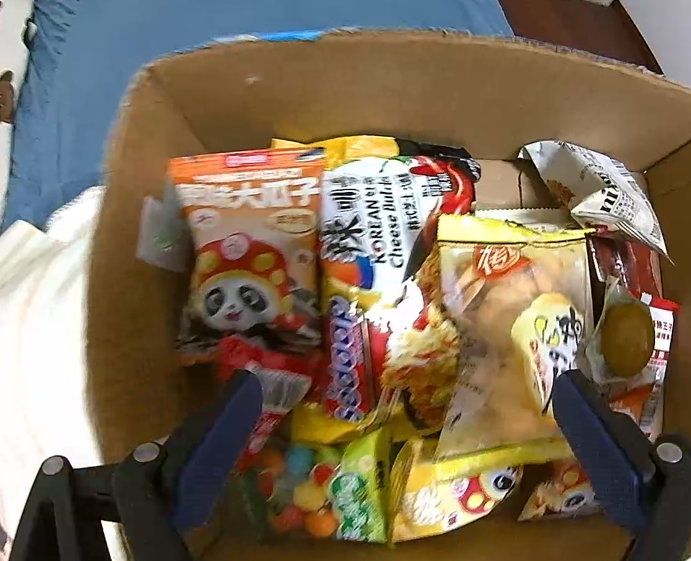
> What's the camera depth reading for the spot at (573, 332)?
13.9 cm.
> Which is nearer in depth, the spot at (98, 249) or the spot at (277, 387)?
The spot at (98, 249).
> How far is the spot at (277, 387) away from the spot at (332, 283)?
5.7 cm.
